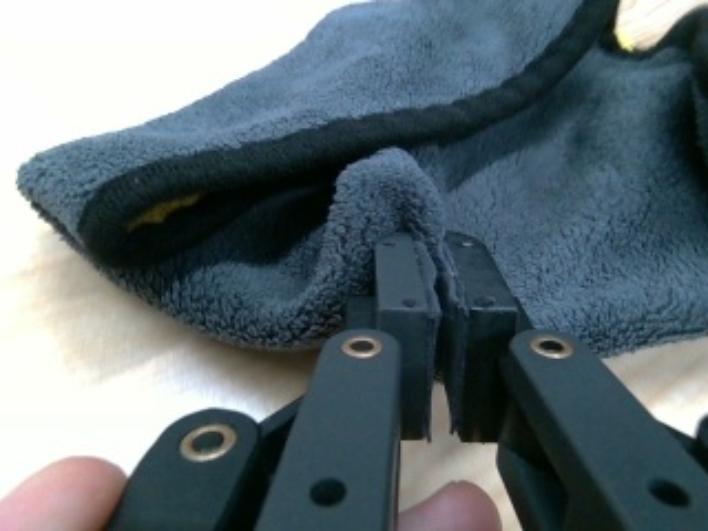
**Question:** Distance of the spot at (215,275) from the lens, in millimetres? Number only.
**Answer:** 103

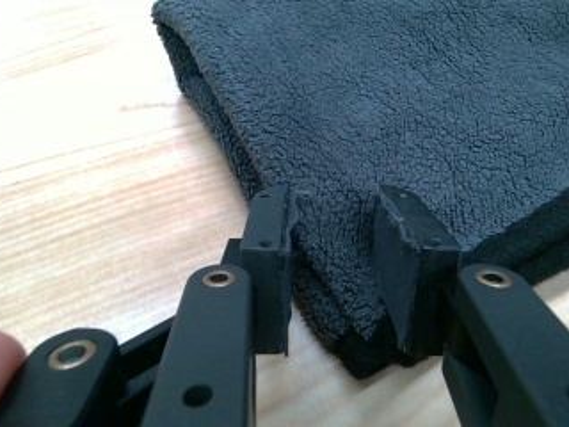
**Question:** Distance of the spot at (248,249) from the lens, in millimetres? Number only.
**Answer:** 74

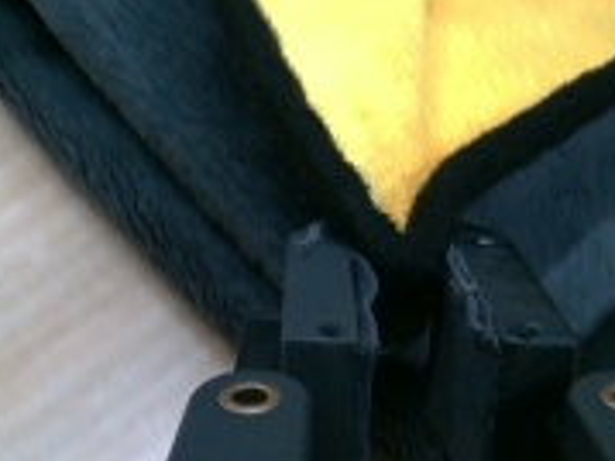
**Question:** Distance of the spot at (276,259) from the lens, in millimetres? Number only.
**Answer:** 108

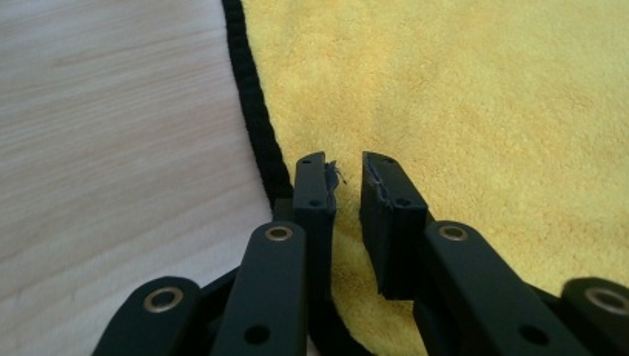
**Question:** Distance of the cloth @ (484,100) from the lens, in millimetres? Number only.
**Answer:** 126

